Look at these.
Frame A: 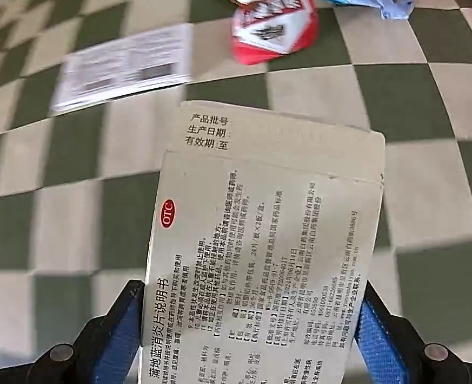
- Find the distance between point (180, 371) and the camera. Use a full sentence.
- From the viewpoint of this photo, point (180, 371) is 9.9 cm away.
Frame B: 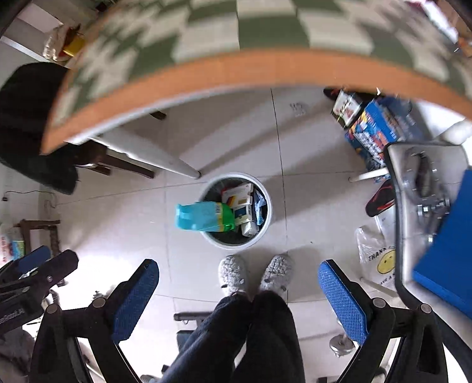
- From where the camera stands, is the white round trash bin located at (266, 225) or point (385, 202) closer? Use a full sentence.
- Of the white round trash bin located at (266, 225) and point (385, 202), the one in front from the camera's view is the white round trash bin located at (266, 225).
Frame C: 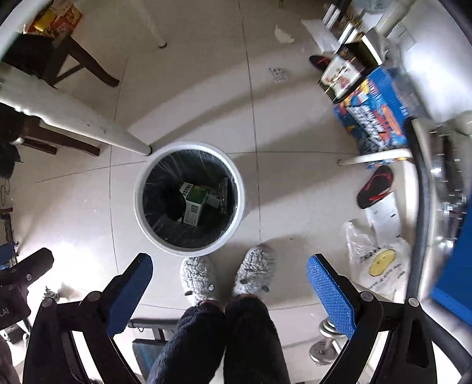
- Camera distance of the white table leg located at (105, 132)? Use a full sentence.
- The camera is separated from the white table leg located at (105, 132) by 38.2 cm.
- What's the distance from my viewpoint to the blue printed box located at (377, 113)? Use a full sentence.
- The estimated depth of the blue printed box located at (377, 113) from the camera is 44.1 cm.
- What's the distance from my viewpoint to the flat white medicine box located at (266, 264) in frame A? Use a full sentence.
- The camera's distance to the flat white medicine box located at (266, 264) in frame A comes out to 10.1 cm.
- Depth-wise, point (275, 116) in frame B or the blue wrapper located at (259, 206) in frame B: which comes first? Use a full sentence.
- Comparing point (275, 116) in frame B with the blue wrapper located at (259, 206) in frame B, the nearer to the camera is the blue wrapper located at (259, 206) in frame B.
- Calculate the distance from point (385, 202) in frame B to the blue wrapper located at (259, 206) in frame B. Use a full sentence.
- Point (385, 202) in frame B and the blue wrapper located at (259, 206) in frame B sit about 64.0 cm from each other.
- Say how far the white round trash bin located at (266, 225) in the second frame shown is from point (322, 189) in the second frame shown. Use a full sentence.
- Between the white round trash bin located at (266, 225) in the second frame shown and point (322, 189) in the second frame shown, the distance is 39.2 cm.
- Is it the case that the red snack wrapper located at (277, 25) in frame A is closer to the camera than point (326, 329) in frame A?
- No
